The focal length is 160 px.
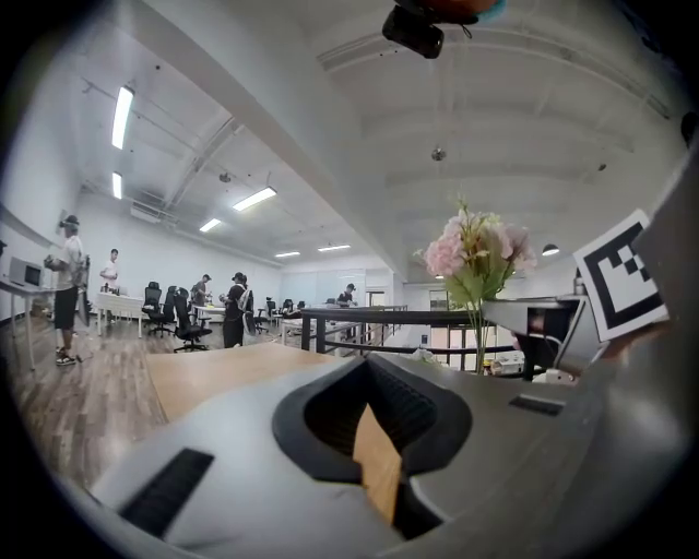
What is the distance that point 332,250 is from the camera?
5230 millimetres

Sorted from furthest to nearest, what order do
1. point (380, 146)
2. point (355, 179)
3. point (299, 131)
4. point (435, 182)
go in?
point (435, 182), point (380, 146), point (355, 179), point (299, 131)

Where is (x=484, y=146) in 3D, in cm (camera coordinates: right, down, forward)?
(194.4, -202.2, 176.0)

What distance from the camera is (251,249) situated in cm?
502.9

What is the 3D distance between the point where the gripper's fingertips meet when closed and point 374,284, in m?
4.84

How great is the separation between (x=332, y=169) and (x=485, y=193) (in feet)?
11.31

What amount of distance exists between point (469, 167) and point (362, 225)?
2.27 meters

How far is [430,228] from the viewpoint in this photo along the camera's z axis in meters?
4.62

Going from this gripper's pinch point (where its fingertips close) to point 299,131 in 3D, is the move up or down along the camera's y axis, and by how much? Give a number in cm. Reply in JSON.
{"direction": "up", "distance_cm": 104.9}

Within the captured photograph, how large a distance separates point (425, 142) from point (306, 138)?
1.97 meters

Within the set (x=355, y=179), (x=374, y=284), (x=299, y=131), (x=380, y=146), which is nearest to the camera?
(x=299, y=131)

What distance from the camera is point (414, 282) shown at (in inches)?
225.32

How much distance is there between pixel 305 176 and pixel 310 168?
0.346 feet

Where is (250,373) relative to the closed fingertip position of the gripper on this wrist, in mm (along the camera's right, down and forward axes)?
(-425, 322, 406)

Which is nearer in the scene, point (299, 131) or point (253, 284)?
point (299, 131)

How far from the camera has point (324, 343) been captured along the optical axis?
112.9 cm

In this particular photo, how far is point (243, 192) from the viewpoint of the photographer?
9.681 ft

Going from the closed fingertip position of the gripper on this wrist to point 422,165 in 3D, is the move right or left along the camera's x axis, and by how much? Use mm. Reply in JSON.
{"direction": "right", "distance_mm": 1080}

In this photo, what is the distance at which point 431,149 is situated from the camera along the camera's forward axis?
6.687 ft

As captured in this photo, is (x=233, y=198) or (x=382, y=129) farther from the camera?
(x=233, y=198)

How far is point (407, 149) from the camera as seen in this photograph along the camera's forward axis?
210.6cm

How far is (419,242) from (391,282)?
74.90 inches

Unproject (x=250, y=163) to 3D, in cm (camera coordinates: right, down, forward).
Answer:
(-186.9, -198.0, 221.3)

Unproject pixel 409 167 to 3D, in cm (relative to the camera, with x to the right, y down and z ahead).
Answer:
(87.4, -190.7, 248.6)

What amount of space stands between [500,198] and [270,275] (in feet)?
23.43

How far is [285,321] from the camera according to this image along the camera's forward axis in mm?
2079
